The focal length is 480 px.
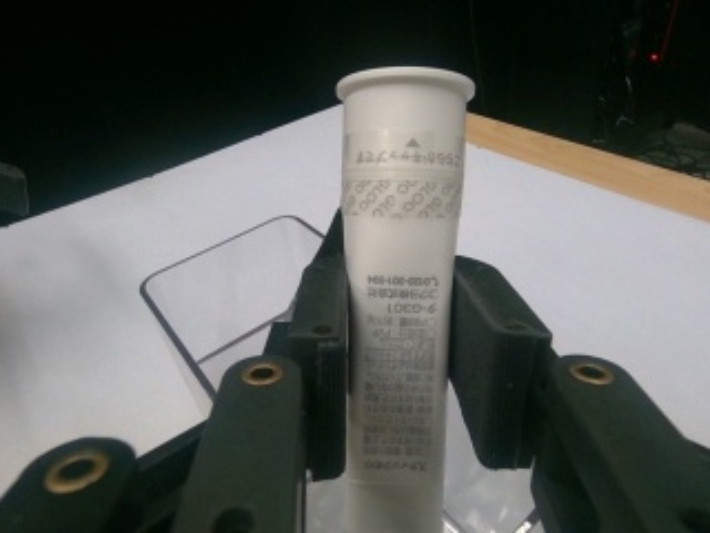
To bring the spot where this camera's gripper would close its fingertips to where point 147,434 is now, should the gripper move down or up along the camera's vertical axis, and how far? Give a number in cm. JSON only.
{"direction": "down", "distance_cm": 7.3}

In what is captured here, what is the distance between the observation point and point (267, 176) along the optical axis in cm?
44.3

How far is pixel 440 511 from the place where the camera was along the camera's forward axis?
8.4 cm

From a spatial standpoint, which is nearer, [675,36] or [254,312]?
[254,312]

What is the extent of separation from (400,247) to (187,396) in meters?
0.205

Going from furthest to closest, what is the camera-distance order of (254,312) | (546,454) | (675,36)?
(675,36)
(254,312)
(546,454)

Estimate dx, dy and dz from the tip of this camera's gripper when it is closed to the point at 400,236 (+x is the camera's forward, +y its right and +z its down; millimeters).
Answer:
(-34, 1, -13)

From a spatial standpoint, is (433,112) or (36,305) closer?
(433,112)

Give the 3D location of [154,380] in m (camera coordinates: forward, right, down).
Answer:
(0.257, -0.109, 0.062)

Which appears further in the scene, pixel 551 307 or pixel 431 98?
pixel 551 307

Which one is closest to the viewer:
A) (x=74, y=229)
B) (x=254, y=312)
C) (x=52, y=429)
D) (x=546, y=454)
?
(x=546, y=454)

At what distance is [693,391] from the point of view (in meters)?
0.226

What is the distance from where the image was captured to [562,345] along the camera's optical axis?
0.254 m

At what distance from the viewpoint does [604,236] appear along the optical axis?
0.323 m

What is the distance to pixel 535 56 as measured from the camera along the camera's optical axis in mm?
1558

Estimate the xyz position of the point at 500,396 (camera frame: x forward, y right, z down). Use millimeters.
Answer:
(68, 20, 18)

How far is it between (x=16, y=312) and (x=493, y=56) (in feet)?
4.852

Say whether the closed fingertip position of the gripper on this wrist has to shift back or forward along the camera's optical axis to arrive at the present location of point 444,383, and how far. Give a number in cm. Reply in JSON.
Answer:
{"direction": "back", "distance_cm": 3.1}

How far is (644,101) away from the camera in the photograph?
1.804m

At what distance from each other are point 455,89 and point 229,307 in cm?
12.6

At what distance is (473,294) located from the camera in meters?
0.079

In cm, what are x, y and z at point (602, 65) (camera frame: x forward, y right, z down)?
(149.9, 76.3, -62.0)

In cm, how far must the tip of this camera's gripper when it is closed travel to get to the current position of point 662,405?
18.2

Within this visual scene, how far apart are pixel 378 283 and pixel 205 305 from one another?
0.365 feet

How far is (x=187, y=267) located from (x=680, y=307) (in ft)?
0.851

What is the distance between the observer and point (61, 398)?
252 millimetres
